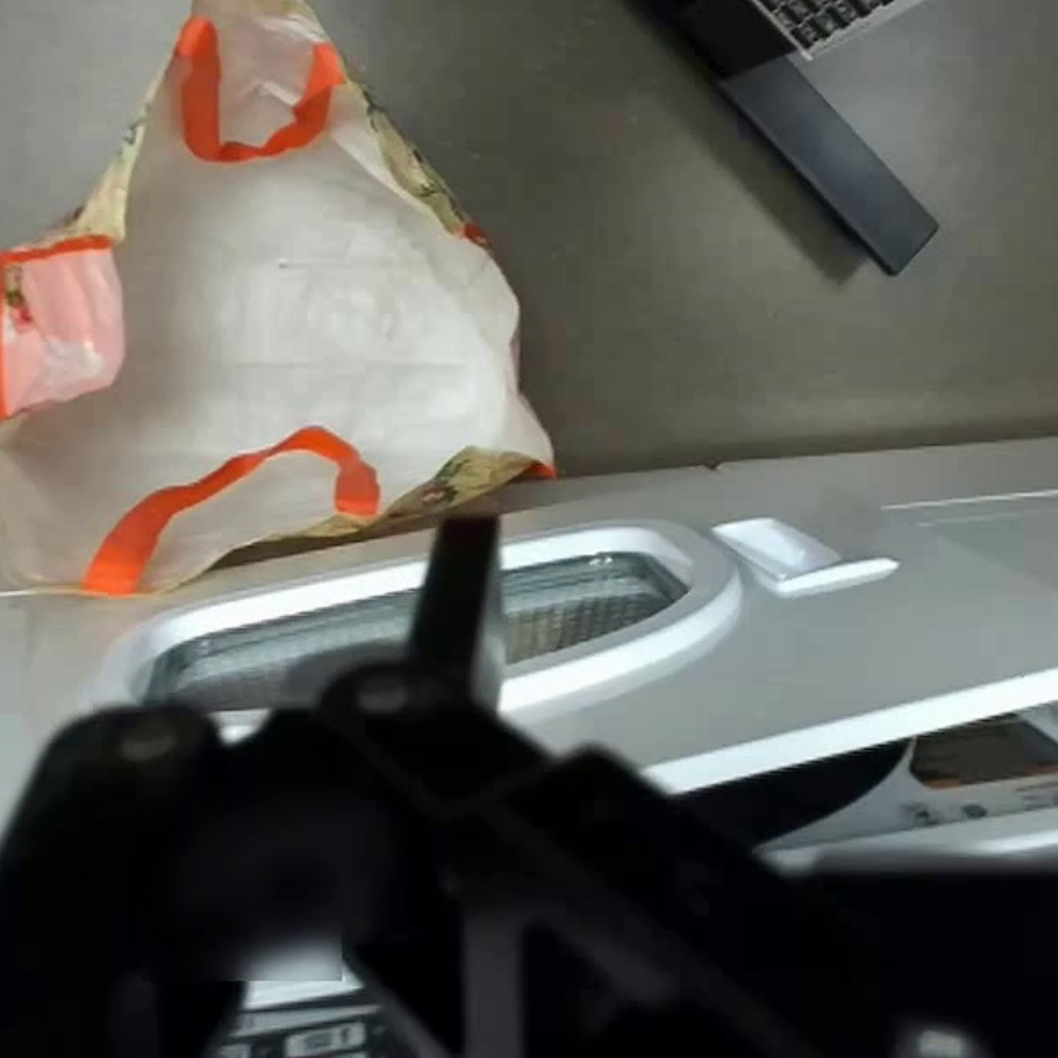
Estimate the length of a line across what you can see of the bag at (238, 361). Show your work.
Real span ≈ 32.8 cm
Endpoints: (158, 83), (289, 536)
Span in the image = √((289 − 158)² + (536 − 83)²) = 472 px
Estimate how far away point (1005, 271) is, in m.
1.45
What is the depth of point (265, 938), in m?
0.12
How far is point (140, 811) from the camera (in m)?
0.10
